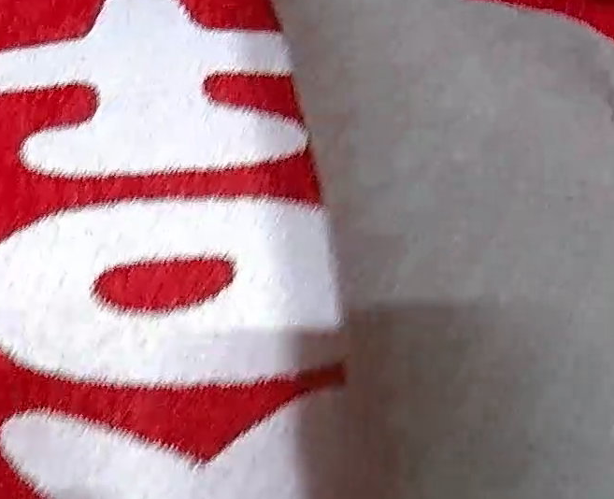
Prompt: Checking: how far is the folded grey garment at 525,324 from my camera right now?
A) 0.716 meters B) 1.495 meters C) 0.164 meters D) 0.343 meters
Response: C

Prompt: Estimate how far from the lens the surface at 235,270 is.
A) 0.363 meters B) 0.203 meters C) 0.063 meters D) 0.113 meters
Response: B

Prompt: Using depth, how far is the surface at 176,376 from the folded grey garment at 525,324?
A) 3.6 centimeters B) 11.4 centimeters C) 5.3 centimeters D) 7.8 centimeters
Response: B

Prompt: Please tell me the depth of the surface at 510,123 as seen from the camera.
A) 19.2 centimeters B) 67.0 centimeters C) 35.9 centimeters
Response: A

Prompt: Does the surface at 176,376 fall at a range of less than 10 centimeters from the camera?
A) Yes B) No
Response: B

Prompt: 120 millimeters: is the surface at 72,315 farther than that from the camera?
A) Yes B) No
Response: A

